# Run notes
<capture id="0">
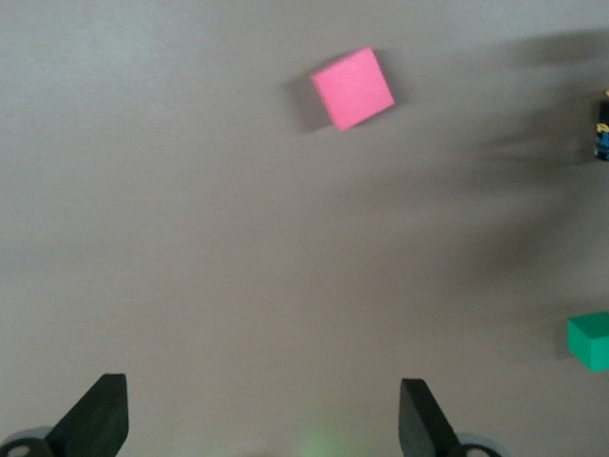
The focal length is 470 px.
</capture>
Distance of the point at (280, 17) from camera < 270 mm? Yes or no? no
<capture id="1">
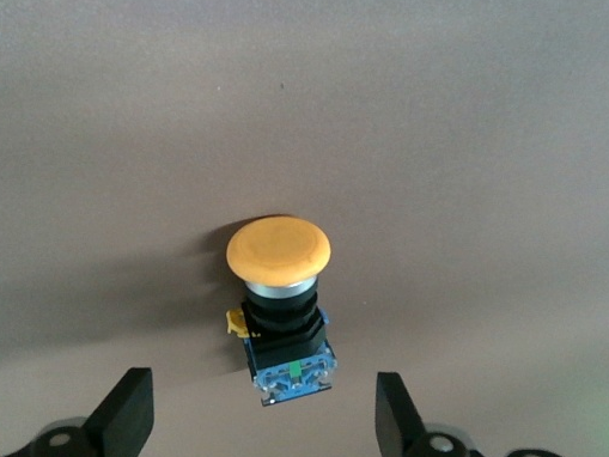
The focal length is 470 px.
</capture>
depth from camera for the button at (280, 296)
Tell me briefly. Estimated at 168 mm.
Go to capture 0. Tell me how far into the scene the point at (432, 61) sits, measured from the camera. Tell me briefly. About 500 mm from the camera.
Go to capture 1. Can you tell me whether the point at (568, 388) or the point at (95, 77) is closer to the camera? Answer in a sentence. That would be the point at (95, 77).
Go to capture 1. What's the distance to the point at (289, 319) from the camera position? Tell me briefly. Roughly 178 mm from the viewpoint.
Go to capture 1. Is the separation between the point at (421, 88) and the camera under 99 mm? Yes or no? no
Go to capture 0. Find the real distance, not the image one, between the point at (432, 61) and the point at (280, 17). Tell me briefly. Just about 168 mm.
